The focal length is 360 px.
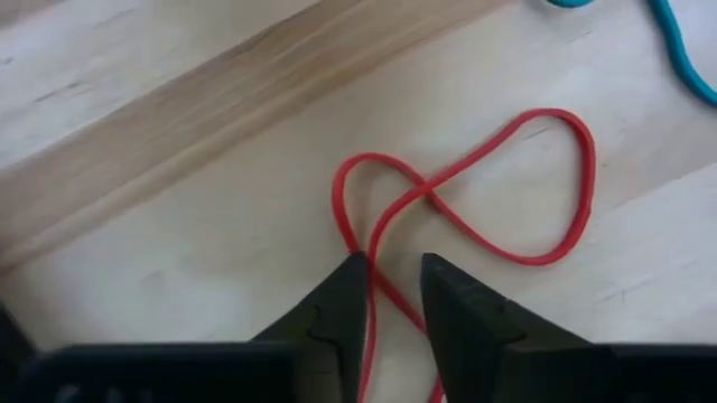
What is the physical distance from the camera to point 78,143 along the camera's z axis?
96 mm

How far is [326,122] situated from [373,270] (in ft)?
0.14

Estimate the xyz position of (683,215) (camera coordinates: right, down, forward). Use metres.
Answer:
(0.091, 0.003, 0.101)

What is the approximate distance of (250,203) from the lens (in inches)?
3.91

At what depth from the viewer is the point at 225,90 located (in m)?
0.09

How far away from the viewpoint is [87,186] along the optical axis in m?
0.10

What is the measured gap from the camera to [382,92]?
94 millimetres

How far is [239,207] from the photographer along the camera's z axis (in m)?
0.10

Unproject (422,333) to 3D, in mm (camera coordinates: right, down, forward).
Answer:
(18, 39, 109)

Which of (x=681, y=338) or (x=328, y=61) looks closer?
(x=328, y=61)

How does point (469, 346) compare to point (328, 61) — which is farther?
point (328, 61)

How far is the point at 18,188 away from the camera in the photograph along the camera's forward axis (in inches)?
3.90

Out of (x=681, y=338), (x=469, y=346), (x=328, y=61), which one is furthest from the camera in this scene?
(x=681, y=338)

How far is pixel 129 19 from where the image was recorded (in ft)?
0.29

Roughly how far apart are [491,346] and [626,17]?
90 mm

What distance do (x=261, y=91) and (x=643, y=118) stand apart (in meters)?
0.10
